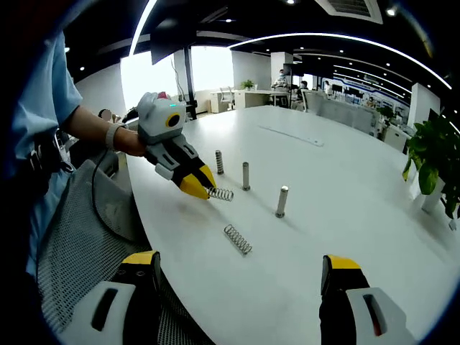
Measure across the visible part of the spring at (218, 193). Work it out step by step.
Physical span ≈ 4.0 cm
Edge pixels: (208, 192), (233, 196)
Span in the image = sqrt((233 - 208)^2 + (196 - 192)^2) = 25 px
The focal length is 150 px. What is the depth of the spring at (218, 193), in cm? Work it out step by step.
Distance = focal length * physical span / span in the image = 150 * 4.0 / 25 = 24.0 cm
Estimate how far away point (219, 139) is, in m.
0.56
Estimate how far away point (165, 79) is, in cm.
318.1
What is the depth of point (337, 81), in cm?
365.3
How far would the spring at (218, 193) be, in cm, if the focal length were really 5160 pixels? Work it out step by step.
Distance = focal length * physical span / span in the image = 5160 * 4.0 / 25 = 825.6 cm
